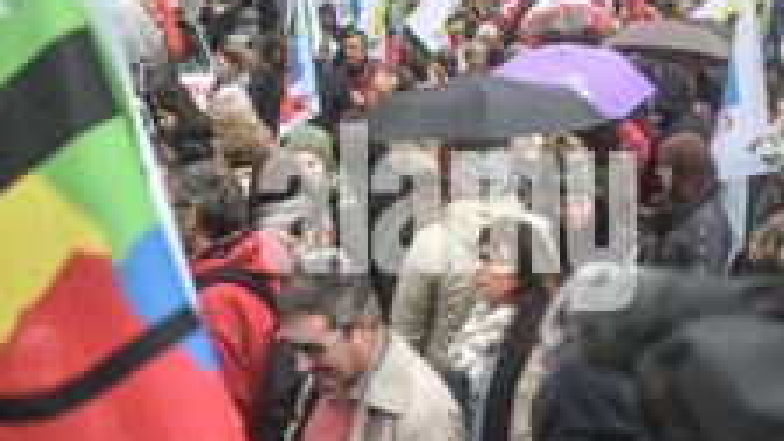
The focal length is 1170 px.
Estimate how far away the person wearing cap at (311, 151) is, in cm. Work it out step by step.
Opposite edges: (311, 121), (311, 185)
Actual size ~ 28.2 cm
Size in the image = 185 - 121 = 64 px
Distance = focal length * actual size / size in the image = 1170 * 28.2 / 64 = 515.5 cm
